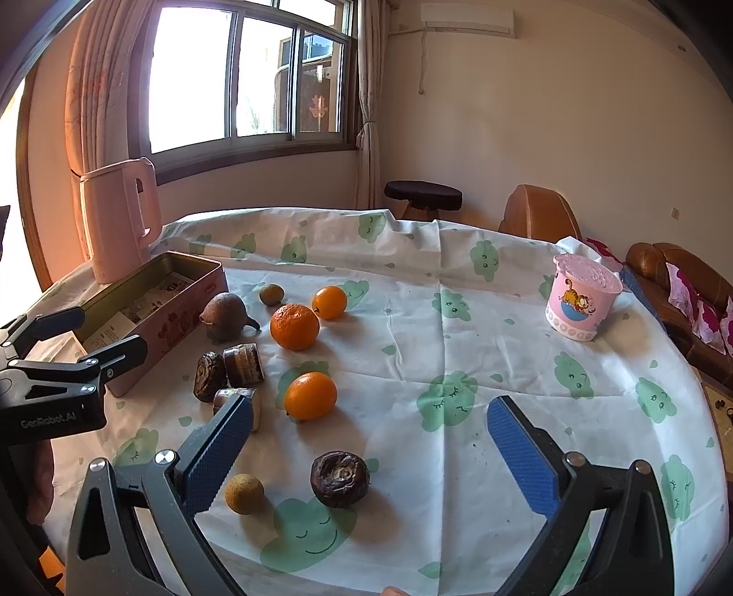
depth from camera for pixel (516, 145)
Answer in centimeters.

177.0

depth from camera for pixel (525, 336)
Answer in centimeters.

29.1

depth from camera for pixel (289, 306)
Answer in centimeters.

25.9

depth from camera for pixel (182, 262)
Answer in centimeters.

34.1

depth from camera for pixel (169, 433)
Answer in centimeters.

16.8

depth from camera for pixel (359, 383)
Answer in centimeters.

23.3

